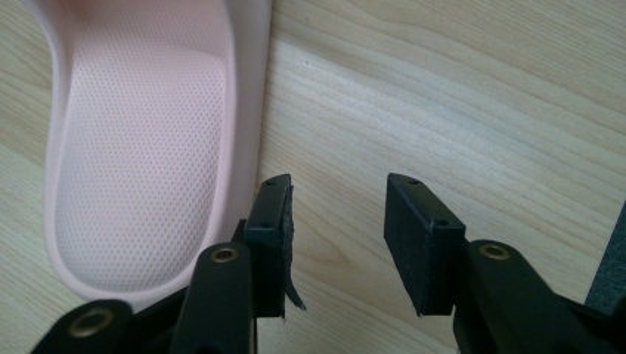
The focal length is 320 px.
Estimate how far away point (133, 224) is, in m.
0.126
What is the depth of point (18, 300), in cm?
15.2
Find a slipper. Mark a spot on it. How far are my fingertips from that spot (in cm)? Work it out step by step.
Where the fingertips would meet: at (337, 195), depth ~ 11.2 cm
Slipper: at (160, 59), depth ~ 14.6 cm
Forward = object depth - fingertip depth = 14.6 - 11.2 = 3.4 cm
Right of the fingertips ~ -7.8 cm
Down from the fingertips ~ -6.0 cm
Distance = sqrt(forward**2 + right**2 + down**2) = sqrt(3.4**2 + (-7.8)**2 + (-6.0)**2) = 10.4 cm
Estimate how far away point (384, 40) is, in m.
0.172
